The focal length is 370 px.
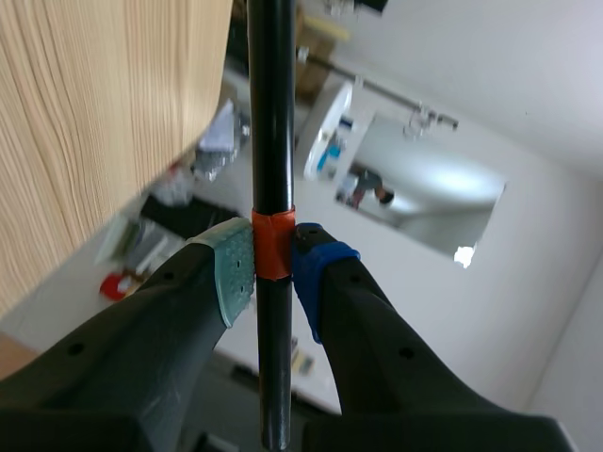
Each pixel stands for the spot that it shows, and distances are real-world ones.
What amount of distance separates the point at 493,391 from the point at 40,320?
2459 millimetres

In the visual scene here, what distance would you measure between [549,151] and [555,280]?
77.6cm

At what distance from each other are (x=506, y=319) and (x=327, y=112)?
162.8cm

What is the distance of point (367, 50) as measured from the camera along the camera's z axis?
2.04 m

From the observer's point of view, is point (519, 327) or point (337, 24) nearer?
point (337, 24)

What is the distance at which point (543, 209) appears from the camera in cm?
221.9

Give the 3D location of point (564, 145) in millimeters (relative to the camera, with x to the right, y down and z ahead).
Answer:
(1418, -434, 2004)

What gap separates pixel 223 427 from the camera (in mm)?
3191

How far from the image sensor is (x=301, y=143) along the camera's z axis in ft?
6.48

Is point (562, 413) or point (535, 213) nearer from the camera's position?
point (562, 413)

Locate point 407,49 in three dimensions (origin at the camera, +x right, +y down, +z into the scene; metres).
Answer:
(0.510, -0.892, 1.867)

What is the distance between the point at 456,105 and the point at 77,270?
2223 millimetres

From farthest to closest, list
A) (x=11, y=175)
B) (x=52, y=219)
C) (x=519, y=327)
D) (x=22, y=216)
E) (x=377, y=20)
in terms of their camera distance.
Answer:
(x=519, y=327) > (x=377, y=20) > (x=52, y=219) > (x=22, y=216) > (x=11, y=175)

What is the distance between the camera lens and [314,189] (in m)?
2.27

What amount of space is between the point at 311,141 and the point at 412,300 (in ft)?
3.72

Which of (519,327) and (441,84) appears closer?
(441,84)

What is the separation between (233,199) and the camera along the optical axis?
2.27 meters

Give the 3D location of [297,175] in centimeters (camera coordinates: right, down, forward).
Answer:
(-6.2, -29.7, 226.6)

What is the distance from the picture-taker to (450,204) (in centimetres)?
224.6

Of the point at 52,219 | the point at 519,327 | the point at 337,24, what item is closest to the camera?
the point at 52,219

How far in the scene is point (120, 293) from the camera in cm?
202.8

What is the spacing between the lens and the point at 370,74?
87.43 inches

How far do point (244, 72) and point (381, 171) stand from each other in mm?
990
